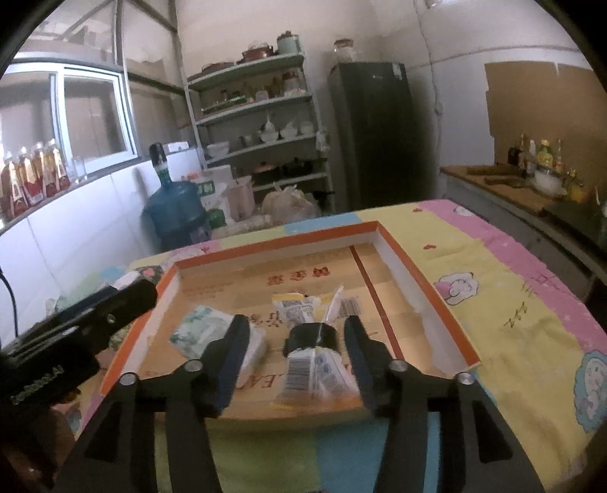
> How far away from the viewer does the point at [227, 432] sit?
Somewhere near 5.0in.
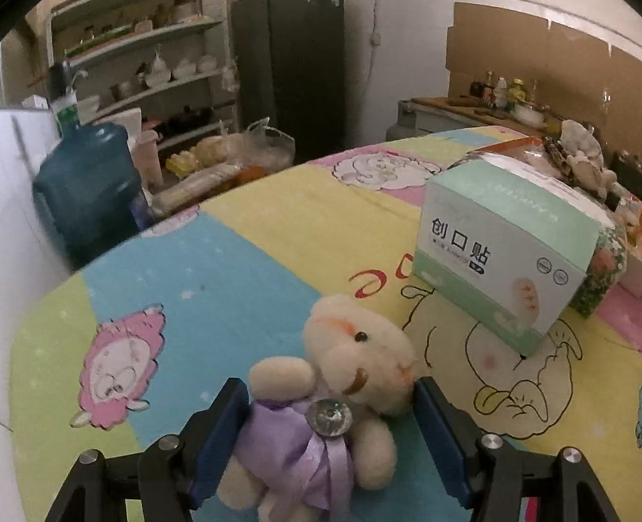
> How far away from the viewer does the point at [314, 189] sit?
Somewhere near 10.9in.
